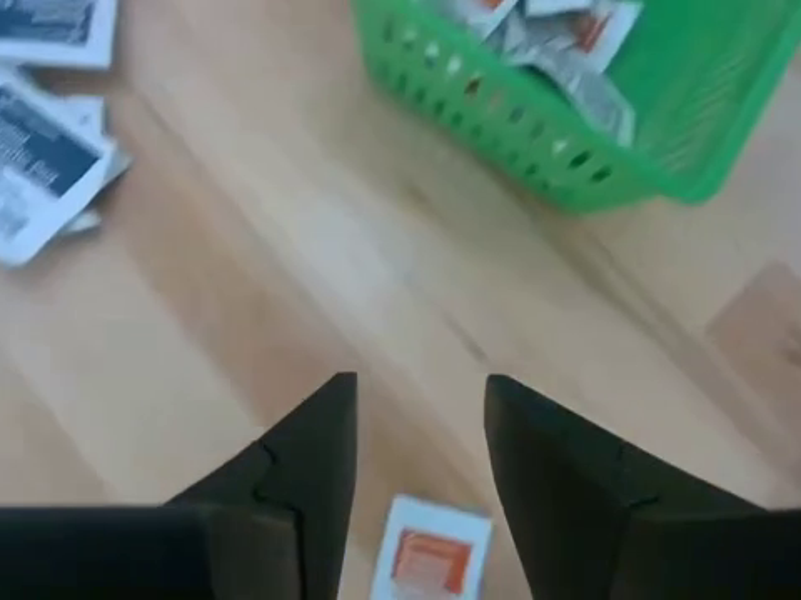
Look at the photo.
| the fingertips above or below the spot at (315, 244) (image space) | Below |
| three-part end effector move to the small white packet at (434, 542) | Right: 0.8 centimeters, down: 6.8 centimeters, forward: 2.8 centimeters |
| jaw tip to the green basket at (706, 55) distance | 15.9 centimeters |
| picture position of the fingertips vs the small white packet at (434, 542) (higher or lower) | Higher |
